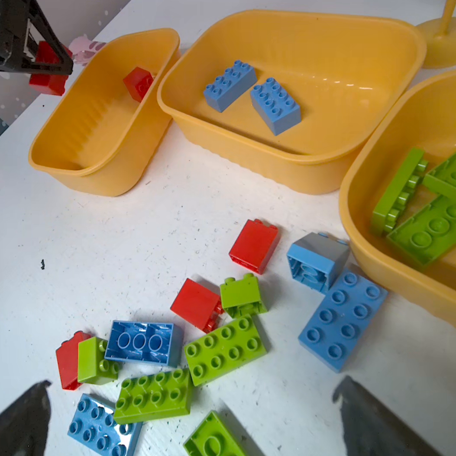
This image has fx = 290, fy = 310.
### Would sliding the small green brick at <155, 397> leftward in the image start closing the horizontal gap to the small red lego at <256, 242>?
no

### Which has fewer pixel columns between it and the image's left edge: the small red lego at <256, 242> or the small green brick at <155, 397>?
the small green brick

### With scissors working up from the picture's bottom, which of the small red lego at <256, 242> or the small green brick at <155, 397> do they reach first?
the small green brick

